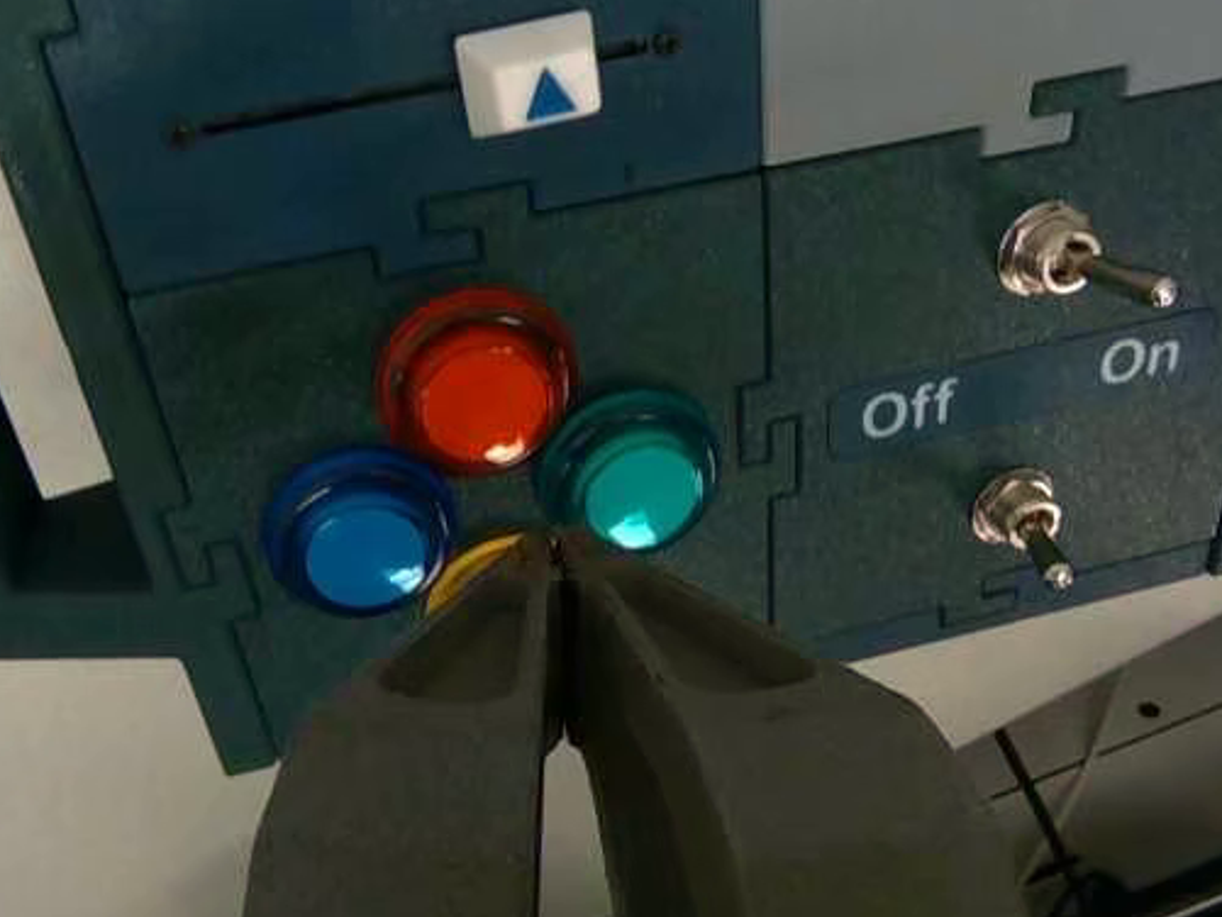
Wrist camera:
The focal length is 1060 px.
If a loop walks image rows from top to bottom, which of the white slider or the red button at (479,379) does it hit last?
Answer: The red button
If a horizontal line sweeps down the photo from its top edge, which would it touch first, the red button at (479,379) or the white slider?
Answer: The white slider
